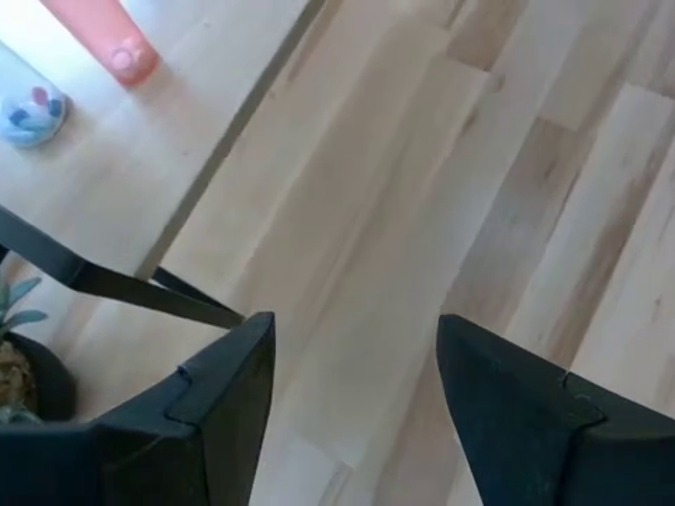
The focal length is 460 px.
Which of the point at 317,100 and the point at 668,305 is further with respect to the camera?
the point at 317,100

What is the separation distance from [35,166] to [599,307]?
329 mm

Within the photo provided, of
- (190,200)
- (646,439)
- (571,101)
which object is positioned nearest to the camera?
(646,439)

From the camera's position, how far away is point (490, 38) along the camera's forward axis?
13.88 inches

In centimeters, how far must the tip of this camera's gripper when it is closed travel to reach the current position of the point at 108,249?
12.7

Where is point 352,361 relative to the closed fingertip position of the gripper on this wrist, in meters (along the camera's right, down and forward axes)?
(0.003, 0.054, 0.199)

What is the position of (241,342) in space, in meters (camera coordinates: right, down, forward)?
(-0.018, 0.017, 0.086)

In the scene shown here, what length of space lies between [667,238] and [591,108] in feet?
0.339

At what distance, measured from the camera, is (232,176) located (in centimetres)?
35.1

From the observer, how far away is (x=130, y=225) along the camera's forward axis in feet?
0.609

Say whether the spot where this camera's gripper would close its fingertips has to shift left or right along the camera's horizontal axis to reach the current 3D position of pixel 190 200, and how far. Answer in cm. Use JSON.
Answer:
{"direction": "left", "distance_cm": 6.9}

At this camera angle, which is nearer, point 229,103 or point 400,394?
point 229,103

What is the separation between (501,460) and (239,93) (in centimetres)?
17.1

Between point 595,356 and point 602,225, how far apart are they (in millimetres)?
87

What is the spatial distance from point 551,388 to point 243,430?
49 millimetres

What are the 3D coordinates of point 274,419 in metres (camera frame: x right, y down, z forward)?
(-0.043, 0.113, 0.306)

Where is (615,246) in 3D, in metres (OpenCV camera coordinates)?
(0.184, -0.004, 0.306)

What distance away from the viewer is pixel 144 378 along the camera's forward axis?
32.3 centimetres

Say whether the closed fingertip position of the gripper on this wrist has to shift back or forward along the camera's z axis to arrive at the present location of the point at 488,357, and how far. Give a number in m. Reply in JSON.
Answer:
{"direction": "back", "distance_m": 0.028}

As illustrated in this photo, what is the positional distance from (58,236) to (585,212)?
0.313 metres

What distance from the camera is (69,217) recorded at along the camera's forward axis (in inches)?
7.48

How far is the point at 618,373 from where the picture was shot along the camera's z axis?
11.36 inches

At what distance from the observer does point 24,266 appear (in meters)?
0.353

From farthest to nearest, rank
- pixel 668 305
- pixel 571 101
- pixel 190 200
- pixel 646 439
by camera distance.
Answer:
pixel 571 101
pixel 668 305
pixel 190 200
pixel 646 439

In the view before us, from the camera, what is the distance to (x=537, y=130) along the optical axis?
13.03 inches

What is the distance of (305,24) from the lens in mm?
204

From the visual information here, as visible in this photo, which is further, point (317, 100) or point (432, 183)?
point (317, 100)
